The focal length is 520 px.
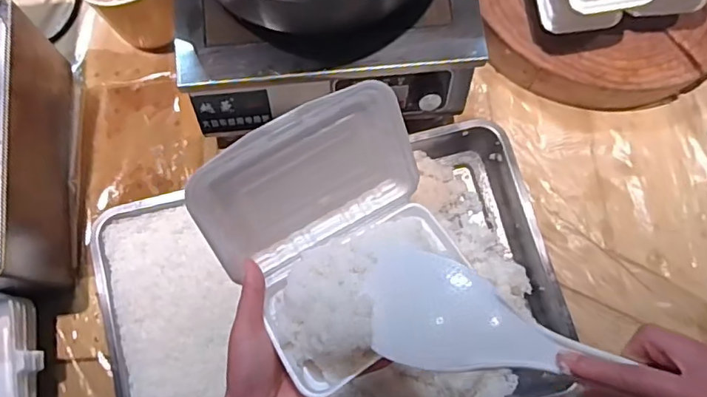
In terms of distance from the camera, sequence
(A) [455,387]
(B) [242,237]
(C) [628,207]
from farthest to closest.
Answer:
(C) [628,207] > (A) [455,387] > (B) [242,237]

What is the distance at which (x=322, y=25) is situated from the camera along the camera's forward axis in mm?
625

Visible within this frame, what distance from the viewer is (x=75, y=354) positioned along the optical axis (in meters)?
0.677

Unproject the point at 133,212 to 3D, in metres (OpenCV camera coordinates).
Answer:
(-0.301, 0.020, 0.694)

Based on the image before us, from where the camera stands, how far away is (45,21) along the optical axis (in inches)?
30.87

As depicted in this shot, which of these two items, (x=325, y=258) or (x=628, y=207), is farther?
(x=628, y=207)

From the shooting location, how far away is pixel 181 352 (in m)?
0.659

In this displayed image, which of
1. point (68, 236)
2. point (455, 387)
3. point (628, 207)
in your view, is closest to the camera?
point (455, 387)

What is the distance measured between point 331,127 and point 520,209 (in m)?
0.384

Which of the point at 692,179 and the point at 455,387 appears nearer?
the point at 455,387

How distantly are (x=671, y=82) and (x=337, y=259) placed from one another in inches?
23.15

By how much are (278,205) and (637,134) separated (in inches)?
24.07

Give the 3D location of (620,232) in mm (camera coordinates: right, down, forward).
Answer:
(379, 50, 759)

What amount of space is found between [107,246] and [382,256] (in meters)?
0.437

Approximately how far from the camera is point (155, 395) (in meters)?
0.642

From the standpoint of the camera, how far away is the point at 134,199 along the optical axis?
0.730 metres

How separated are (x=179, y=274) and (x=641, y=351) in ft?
1.814

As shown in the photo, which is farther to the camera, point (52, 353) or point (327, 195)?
point (52, 353)

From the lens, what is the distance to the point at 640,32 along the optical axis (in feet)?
2.479

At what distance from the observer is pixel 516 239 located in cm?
72.7

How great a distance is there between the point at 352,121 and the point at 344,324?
6.45 inches

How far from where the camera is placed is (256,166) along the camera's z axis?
41.6cm

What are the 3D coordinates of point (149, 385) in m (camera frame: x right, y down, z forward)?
(-0.264, 0.242, 0.643)
